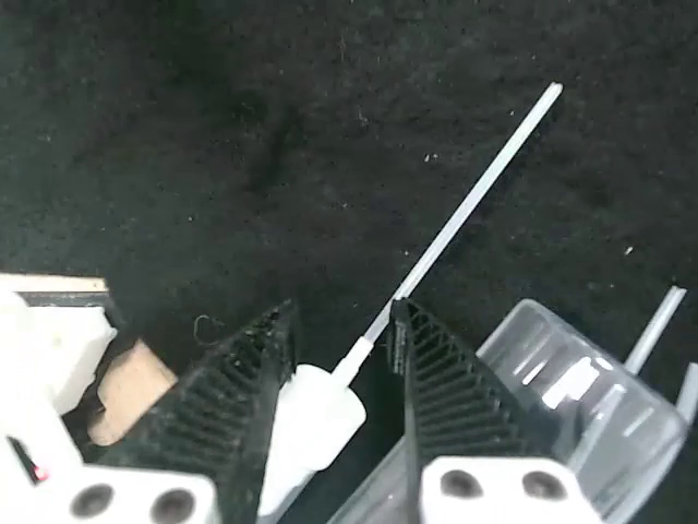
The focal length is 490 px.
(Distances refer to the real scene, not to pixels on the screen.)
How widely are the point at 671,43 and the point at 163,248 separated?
0.486ft

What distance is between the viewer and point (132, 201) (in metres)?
0.148

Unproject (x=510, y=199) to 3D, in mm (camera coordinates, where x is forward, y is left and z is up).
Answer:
(133, -45, 15)

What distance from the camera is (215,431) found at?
9.0 cm

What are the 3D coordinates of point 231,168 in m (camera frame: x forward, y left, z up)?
(0.144, 0.032, 0.025)

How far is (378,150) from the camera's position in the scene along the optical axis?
0.451 feet

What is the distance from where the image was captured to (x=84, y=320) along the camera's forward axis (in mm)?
143

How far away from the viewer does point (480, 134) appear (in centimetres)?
13.4

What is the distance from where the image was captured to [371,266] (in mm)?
140

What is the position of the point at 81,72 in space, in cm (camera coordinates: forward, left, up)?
(14.8, 7.8, 5.5)

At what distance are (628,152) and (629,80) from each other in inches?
0.72

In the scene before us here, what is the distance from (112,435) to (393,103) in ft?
0.430

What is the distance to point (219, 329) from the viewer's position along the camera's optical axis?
147mm

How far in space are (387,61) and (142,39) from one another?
0.236ft

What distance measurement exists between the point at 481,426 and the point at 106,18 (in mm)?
149

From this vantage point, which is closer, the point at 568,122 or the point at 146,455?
the point at 146,455

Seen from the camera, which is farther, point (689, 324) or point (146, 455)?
point (689, 324)

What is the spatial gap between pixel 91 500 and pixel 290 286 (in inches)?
3.08

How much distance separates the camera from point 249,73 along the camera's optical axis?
141mm

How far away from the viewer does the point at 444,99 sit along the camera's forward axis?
13.4cm

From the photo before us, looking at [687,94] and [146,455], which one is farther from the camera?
[687,94]
